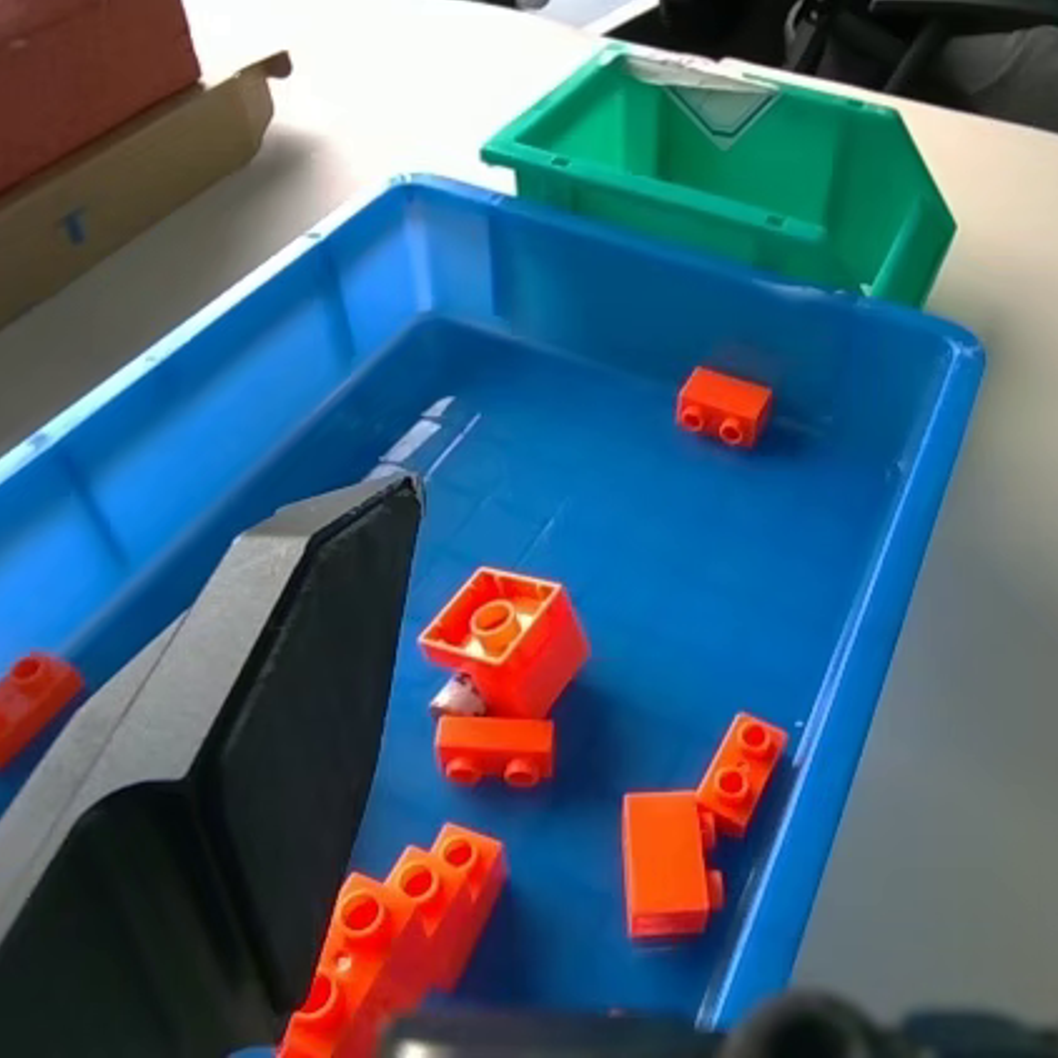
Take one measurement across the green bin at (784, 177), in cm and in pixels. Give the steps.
Physical span ≈ 18.3 cm
Edges: (530, 107), (953, 224)
Span in pixels = √((953 − 530)² + (224 − 107)²) = 439 px
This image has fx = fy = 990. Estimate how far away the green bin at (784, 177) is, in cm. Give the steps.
Depth = focal length × physical span / span in pixels = 990 × 18.3 / 439 = 41.3 cm
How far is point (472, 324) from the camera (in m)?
0.391
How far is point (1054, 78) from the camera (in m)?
1.067
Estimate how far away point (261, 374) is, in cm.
32.5
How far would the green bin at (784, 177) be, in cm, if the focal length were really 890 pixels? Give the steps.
Depth = focal length × physical span / span in pixels = 890 × 18.3 / 439 = 37.1 cm
